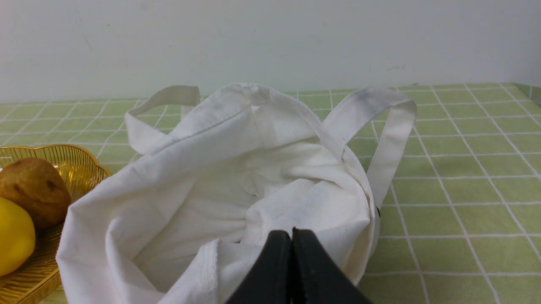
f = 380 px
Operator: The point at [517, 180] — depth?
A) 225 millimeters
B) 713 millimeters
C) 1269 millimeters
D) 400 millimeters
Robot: D
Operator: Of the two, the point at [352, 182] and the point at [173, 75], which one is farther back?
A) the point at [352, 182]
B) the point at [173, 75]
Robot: B
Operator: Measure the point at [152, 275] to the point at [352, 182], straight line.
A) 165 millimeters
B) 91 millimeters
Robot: A
